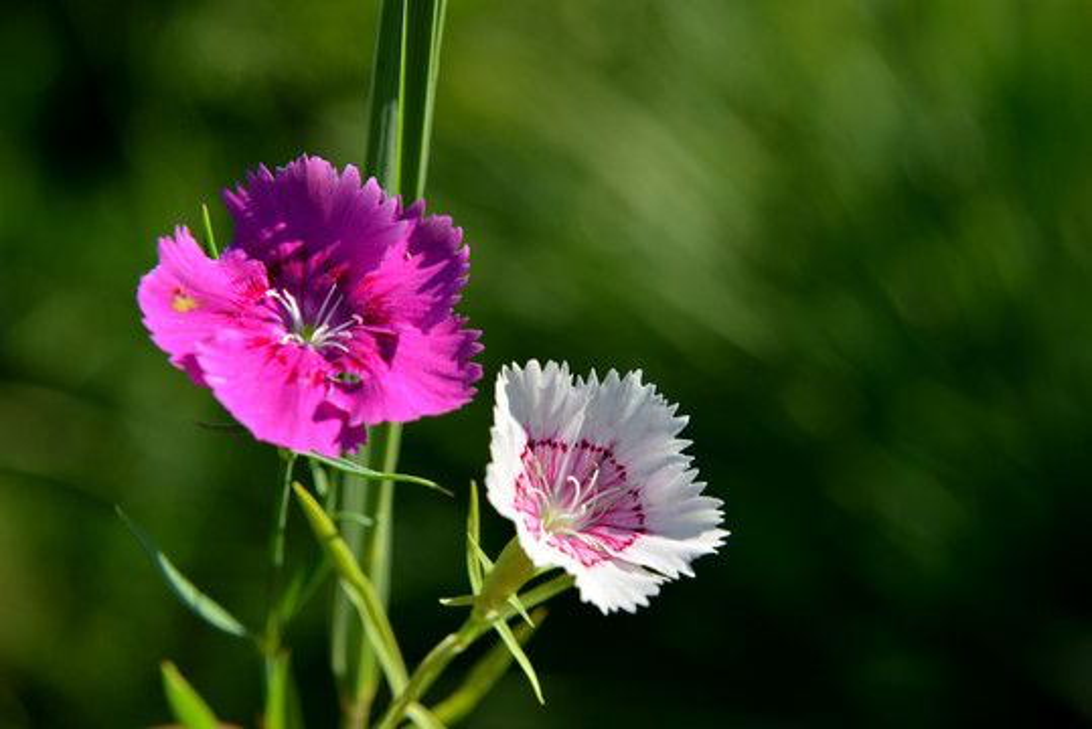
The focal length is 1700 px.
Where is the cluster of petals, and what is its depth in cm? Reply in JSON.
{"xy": [317, 310], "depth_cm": 15.5}
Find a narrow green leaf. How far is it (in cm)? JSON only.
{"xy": [357, 590], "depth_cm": 16.8}
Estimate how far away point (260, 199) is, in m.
0.152
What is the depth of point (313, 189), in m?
0.152
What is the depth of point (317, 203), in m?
0.152
